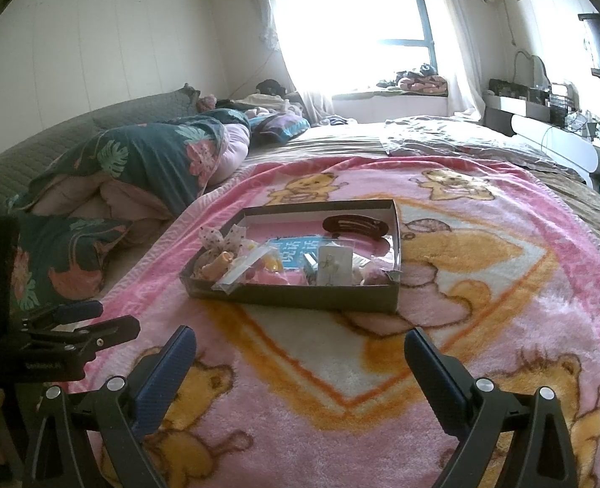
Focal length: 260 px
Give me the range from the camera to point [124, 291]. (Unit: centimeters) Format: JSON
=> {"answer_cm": 40.9}
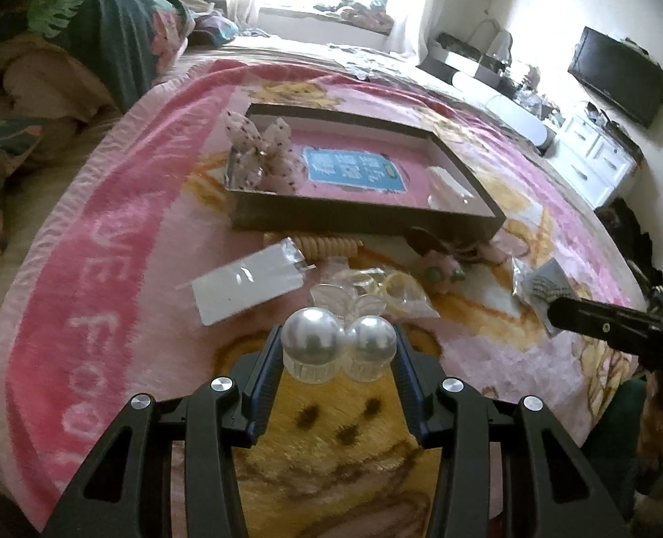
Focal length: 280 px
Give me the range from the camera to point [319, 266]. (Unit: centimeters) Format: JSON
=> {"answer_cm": 21.4}
